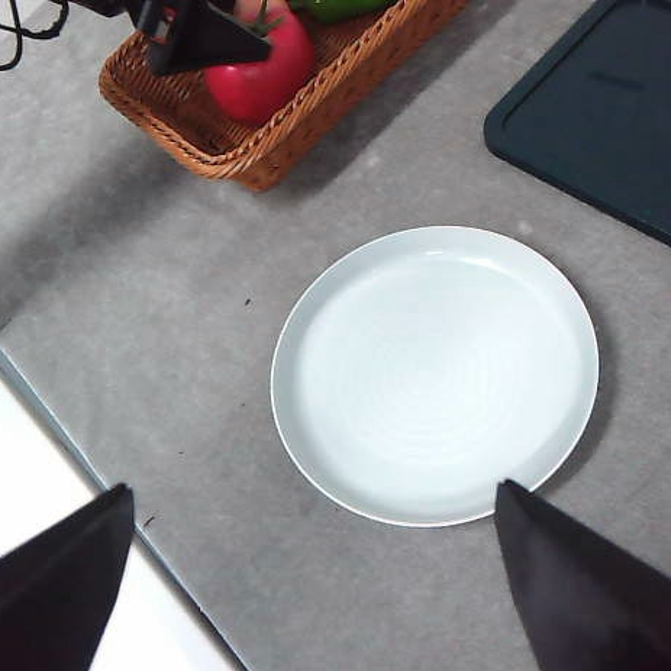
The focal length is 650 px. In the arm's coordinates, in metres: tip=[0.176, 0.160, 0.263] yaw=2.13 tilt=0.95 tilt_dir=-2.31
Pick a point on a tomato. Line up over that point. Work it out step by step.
Tomato: at (249, 90)
Where the gripper would land: (485, 646)
Gap right in the picture ≈ -0.115 m
Gap up in the picture ≈ 0.363 m
Picture right, in the arm's axes = (cos(yaw), sin(yaw)) = (cos(2.13), sin(2.13)) = (-0.531, 0.848)
Picture up, in the arm's axes = (-sin(yaw), cos(yaw)) = (-0.848, -0.531)
Move = gap right × picture right + gap up × picture up = -0.115 × (-0.531, 0.848) + 0.363 × (-0.848, -0.531) = (-0.247, -0.290) m
Target = tip + move = (0.176, 0.160) + (-0.247, -0.290) = (-0.071, -0.130) m
Length of the move = √((-0.247)² + (-0.290)²) = 0.381 m
Lined up before the move (within 0.02 m)? 0.381 ≥ 0.02, so no
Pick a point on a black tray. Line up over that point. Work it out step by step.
Black tray: at (639, 115)
Where the gripper would land: (485, 646)
Gap right in the picture ≈ 0.134 m
Gap up in the picture ≈ 0.299 m
Picture right, in the arm's axes = (cos(yaw), sin(yaw)) = (cos(2.13), sin(2.13)) = (-0.531, 0.848)
Picture up, in the arm's axes = (-sin(yaw), cos(yaw)) = (-0.848, -0.531)
Move = gap right × picture right + gap up × picture up = 0.134 × (-0.531, 0.848) + 0.299 × (-0.848, -0.531) = (-0.325, -0.045) m
Target = tip + move = (0.176, 0.160) + (-0.325, -0.045) = (-0.149, 0.115) m
Length of the move = √((-0.325)² + (-0.045)²) = 0.328 m
Lined up before the move (within 0.02 m)? 0.328 ≥ 0.02, so no
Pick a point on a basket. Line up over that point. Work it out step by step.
Basket: at (358, 51)
Where the gripper would land: (485, 646)
Gap right in the picture ≈ -0.030 m
Gap up in the picture ≈ 0.352 m
Picture right, in the arm's axes = (cos(yaw), sin(yaw)) = (cos(2.13), sin(2.13)) = (-0.531, 0.848)
Picture up, in the arm's axes = (-sin(yaw), cos(yaw)) = (-0.848, -0.531)
Move = gap right × picture right + gap up × picture up = -0.030 × (-0.531, 0.848) + 0.352 × (-0.848, -0.531) = (-0.283, -0.212) m
Target = tip + move = (0.176, 0.160) + (-0.283, -0.212) = (-0.107, -0.052) m
Length of the move = √((-0.283)² + (-0.212)²) = 0.354 m
Lined up before the move (within 0.02 m)? 0.354 ≥ 0.02, so no
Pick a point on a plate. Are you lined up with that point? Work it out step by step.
Plate: at (436, 363)
Where the gripper would land: (485, 646)
Gap right in the picture ≈ -0.008 m
Gap up in the picture ≈ 0.151 m
Picture right, in the arm's axes = (cos(yaw), sin(yaw)) = (cos(2.13), sin(2.13)) = (-0.531, 0.848)
Picture up, in the arm's axes = (-sin(yaw), cos(yaw)) = (-0.848, -0.531)
Move = gap right × picture right + gap up × picture up = -0.008 × (-0.531, 0.848) + 0.151 × (-0.848, -0.531) = (-0.124, -0.087) m
Target = tip + move = (0.176, 0.160) + (-0.124, -0.087) = (0.052, 0.073) m
Length of the move = √((-0.124)² + (-0.087)²) = 0.151 m
Lined up (within 0.02 m)? 0.151 ≥ 0.02, so no
